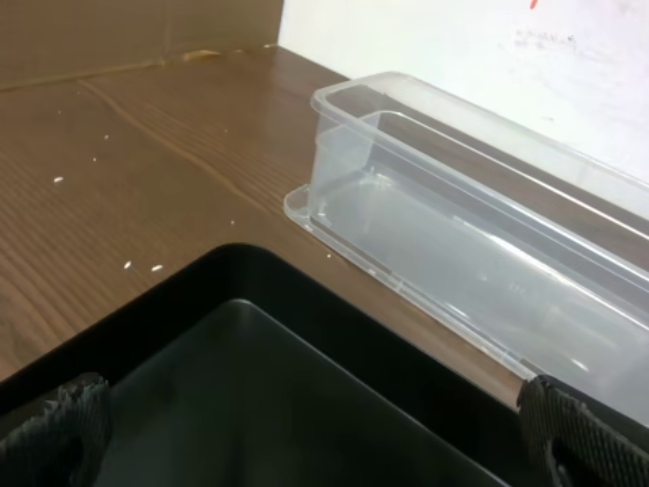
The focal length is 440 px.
Question: Please tell me the depth of the spot at <509, 379> as seen from the camera.
Answer: 28.0 cm

Question: How far off is the spot at <322, 158> from whoever took this picture?
Answer: 32.0 cm

Question: Estimate the real-world distance between the spot at <437, 135> and the spot at <509, 379>.
Answer: 20.5 cm

Question: Estimate, in the real 3D scene, the distance from the spot at <430, 206> to the spot at <322, 158>.
Answer: 8.6 cm

